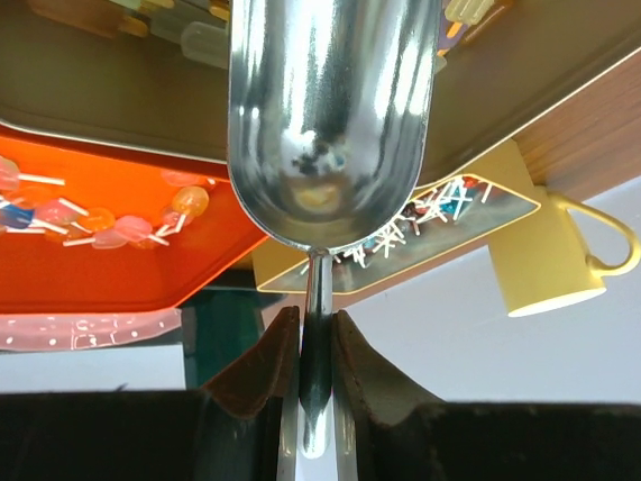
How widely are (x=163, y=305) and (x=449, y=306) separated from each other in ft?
1.30

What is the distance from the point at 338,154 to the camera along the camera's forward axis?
0.398 feet

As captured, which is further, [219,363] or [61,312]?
[219,363]

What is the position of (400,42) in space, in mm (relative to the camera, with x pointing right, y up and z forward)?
(20, 49, 111)

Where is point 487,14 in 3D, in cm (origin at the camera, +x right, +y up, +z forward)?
(7.2, 9.7, 19.2)

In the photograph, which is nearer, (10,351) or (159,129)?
(159,129)

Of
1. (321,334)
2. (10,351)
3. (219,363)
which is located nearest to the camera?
(321,334)

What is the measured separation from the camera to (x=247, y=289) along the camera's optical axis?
0.42 m

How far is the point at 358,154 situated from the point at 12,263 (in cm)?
24.8

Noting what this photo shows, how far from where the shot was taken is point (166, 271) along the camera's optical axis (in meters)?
0.32

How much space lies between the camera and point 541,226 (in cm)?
37.8

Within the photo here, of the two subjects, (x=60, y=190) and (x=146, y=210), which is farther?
(x=146, y=210)

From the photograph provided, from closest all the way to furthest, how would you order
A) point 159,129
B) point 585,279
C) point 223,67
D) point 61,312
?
1. point 159,129
2. point 223,67
3. point 61,312
4. point 585,279

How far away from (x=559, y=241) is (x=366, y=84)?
319 millimetres

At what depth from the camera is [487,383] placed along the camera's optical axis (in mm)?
535

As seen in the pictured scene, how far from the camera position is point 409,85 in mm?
115

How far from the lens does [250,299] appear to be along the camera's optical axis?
1.426 feet

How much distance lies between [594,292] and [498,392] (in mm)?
208

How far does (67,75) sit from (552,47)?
17.2 centimetres

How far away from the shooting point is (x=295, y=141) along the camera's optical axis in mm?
120

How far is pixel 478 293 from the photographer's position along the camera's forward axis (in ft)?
1.82

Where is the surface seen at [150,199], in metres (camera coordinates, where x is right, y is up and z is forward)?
(-0.106, 0.025, 0.276)
